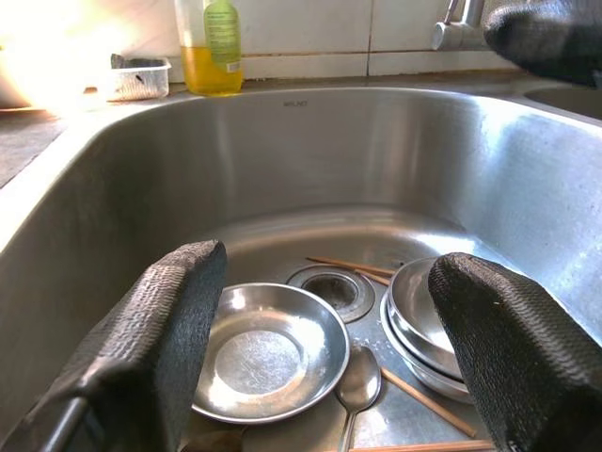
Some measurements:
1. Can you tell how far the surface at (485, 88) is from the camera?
Looks like 19.2 inches.
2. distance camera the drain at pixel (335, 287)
Close to 18.6 inches.
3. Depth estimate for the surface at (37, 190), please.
That's 8.8 inches.
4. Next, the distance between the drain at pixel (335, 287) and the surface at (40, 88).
Close to 15.0 inches.
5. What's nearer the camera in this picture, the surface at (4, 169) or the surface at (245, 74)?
The surface at (4, 169) is closer to the camera.
